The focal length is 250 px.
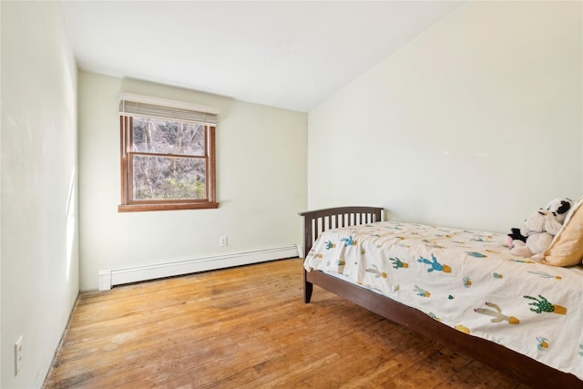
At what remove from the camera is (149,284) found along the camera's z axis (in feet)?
8.20

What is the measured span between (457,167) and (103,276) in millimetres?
3215

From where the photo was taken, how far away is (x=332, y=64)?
244 centimetres

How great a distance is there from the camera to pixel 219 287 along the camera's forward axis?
241 cm

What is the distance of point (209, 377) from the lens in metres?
1.24

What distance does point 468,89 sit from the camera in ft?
6.07

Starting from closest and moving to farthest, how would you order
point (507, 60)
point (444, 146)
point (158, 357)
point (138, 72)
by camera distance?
1. point (158, 357)
2. point (507, 60)
3. point (444, 146)
4. point (138, 72)

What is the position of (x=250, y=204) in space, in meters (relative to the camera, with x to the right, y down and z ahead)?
(-0.52, 0.13, 3.17)

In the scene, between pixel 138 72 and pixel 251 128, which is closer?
pixel 138 72

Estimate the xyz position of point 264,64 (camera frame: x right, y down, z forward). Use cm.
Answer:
(-25, -123, 238)

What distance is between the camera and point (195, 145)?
2852 millimetres

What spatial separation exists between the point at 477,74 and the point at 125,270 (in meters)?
3.43

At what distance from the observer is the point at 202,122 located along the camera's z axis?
281 cm

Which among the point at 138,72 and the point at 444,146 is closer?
the point at 444,146

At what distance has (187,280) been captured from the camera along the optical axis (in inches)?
103

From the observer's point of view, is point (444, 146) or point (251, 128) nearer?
point (444, 146)

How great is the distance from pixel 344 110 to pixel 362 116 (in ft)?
0.96

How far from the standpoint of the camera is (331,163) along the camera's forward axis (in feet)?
10.4

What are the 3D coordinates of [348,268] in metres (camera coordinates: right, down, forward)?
(0.38, 0.49, 1.67)

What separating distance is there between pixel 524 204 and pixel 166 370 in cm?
230

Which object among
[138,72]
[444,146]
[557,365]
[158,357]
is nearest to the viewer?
[557,365]

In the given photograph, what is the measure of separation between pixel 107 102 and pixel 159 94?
47 centimetres

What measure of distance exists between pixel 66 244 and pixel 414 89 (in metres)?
2.96
